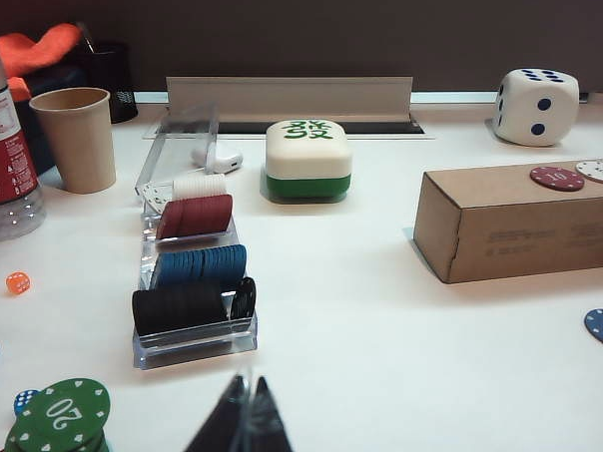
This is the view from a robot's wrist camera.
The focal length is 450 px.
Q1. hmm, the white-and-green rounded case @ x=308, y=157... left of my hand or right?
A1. right

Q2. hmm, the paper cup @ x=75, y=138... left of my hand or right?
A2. left

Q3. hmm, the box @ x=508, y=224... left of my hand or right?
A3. right

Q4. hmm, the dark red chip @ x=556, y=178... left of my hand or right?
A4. right

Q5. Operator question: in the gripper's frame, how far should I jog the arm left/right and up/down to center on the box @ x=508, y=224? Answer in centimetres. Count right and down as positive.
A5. [16.6, 8.9]

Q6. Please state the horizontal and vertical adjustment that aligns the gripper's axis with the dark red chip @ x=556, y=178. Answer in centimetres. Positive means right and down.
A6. [21.3, 6.9]

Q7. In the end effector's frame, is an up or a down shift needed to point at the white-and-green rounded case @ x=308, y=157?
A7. down

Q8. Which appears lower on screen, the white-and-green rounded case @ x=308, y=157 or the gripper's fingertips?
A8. the gripper's fingertips

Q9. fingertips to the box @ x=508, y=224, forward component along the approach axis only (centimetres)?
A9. 22.5

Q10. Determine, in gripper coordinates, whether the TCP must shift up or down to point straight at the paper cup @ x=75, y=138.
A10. down

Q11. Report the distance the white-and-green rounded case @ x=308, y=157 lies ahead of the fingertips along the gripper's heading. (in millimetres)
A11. 340

